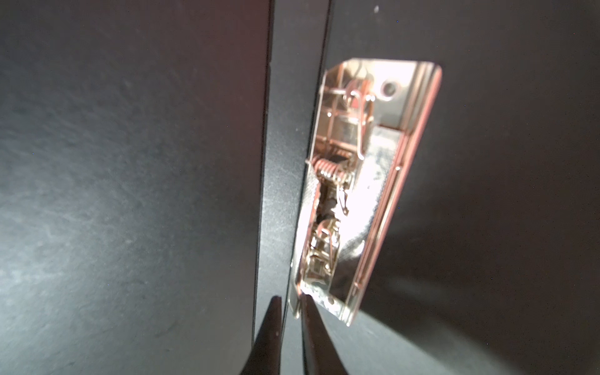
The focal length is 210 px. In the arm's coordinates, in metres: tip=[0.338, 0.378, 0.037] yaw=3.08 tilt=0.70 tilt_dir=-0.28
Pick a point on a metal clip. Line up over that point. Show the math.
Metal clip: pixel (376, 95)
Going straight down, the gripper lands at: (311, 279)
Offset right in the picture ≈ 0.022 m
Offset up in the picture ≈ 0.083 m
Picture right, in the arm's axes = (cos(yaw), sin(yaw)) = (cos(3.08), sin(3.08)) = (-0.998, 0.062)
Picture up, in the arm's axes = (-sin(yaw), cos(yaw)) = (-0.062, -0.998)
Move = offset right * picture right + offset up * picture up = 0.022 * (-0.998, 0.062) + 0.083 * (-0.062, -0.998) = (-0.027, -0.081) m
Goal = tip + move = (0.338, 0.378) + (-0.027, -0.081) = (0.311, 0.297) m
Length of the move = sqrt((-0.027)^2 + (-0.081)^2) = 0.085 m
Lined up before moving (within 0.02 m)? 0.085 >= 0.02, so no
